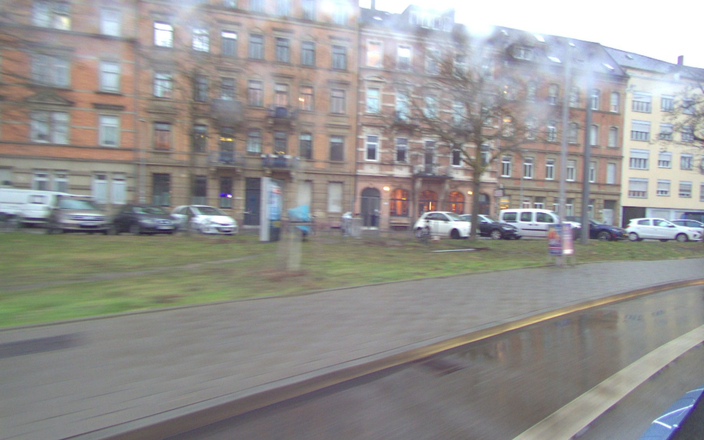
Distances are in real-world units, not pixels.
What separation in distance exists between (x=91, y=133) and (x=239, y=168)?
10.1 m

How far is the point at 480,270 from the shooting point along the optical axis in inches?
397

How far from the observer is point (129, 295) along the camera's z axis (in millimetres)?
6191

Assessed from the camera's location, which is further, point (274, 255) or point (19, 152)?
point (19, 152)

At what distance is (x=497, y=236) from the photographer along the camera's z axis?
864 inches

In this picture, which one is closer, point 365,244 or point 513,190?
point 365,244

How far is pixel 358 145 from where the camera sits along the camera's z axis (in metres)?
32.2

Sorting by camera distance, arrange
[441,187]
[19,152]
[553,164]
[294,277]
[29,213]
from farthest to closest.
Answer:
[553,164], [441,187], [19,152], [29,213], [294,277]

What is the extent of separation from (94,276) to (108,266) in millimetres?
1105

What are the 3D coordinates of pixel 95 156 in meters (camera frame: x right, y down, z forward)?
(-17.62, -4.17, 27.24)

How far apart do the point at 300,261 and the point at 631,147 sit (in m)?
41.4

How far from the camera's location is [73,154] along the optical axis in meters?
26.9

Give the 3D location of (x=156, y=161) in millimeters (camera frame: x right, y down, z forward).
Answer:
(-13867, -3989, 28203)

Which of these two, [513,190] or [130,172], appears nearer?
[130,172]

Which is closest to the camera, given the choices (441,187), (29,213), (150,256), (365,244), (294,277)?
(294,277)

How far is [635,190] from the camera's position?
39982mm

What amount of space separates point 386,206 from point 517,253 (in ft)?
61.5

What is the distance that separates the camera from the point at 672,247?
18.9 m

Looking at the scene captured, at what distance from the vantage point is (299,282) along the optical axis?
7798 millimetres

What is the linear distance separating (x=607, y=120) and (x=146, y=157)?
133ft

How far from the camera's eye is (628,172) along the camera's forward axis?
3952cm

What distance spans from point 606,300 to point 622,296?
664 millimetres

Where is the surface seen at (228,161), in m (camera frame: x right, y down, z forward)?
(-9.18, -4.17, 29.76)
